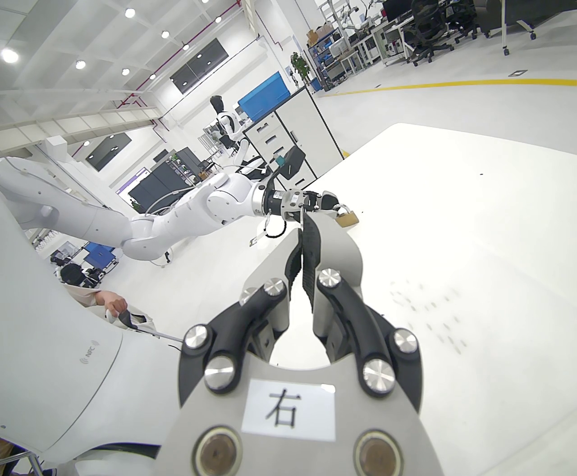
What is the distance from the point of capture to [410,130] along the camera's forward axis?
60.5cm

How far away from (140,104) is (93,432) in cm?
773.4

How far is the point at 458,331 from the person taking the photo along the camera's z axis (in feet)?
0.746

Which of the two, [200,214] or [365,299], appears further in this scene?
[200,214]

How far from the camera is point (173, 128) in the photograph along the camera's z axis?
598.2 cm

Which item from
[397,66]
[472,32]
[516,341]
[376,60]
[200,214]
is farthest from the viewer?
[376,60]

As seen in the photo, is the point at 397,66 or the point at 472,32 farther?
the point at 397,66

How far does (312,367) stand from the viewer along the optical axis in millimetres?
299

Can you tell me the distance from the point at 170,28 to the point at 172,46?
2.447 ft

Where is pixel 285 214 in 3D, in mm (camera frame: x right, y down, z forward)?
(-14, -20, 469)

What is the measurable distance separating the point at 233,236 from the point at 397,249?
2778mm

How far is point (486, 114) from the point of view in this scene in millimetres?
1607

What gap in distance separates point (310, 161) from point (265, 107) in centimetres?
68.8

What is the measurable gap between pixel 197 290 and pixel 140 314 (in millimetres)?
931

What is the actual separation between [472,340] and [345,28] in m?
6.862

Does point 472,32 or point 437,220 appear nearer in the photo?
point 437,220

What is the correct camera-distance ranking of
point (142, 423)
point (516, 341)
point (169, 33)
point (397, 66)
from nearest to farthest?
point (516, 341) < point (142, 423) < point (397, 66) < point (169, 33)

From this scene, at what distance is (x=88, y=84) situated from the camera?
4266 mm

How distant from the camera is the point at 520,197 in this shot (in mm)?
289

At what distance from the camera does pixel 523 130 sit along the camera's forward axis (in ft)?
4.192

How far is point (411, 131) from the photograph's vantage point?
0.595 metres

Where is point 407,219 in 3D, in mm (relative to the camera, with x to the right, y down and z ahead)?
(209, -7, 390)

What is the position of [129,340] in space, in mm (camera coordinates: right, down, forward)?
(-311, 224, 378)
